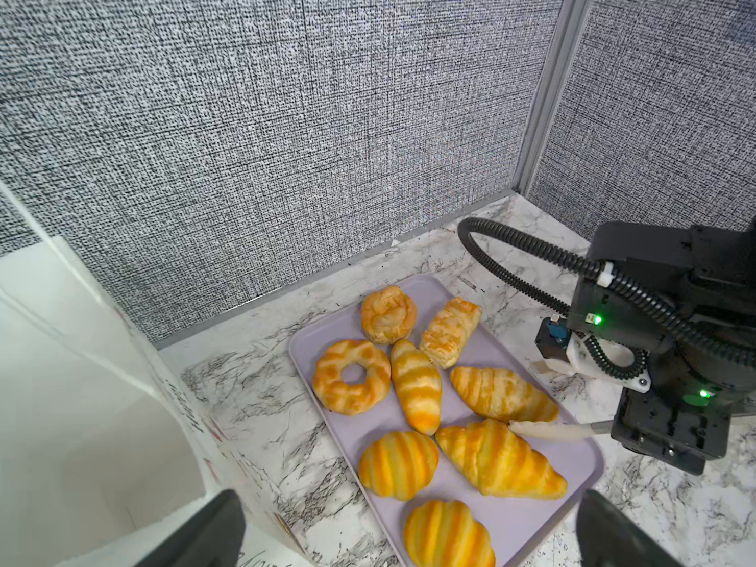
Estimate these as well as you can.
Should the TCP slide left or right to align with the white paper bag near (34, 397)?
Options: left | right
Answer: left
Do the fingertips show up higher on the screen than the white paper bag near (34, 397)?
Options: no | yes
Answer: no
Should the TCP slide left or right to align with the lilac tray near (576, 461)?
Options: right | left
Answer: right
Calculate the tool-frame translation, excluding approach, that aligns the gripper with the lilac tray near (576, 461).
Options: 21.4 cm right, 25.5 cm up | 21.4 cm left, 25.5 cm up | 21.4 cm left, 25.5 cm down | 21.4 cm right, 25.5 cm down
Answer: 21.4 cm right, 25.5 cm down
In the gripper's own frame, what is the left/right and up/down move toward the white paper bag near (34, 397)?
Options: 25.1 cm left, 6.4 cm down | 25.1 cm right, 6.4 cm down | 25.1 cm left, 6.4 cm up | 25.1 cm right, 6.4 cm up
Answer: 25.1 cm left, 6.4 cm down
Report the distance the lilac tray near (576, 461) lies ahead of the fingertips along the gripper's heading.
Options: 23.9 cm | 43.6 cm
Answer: 23.9 cm
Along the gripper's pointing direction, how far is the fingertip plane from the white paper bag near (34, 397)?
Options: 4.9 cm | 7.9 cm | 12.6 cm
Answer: 12.6 cm
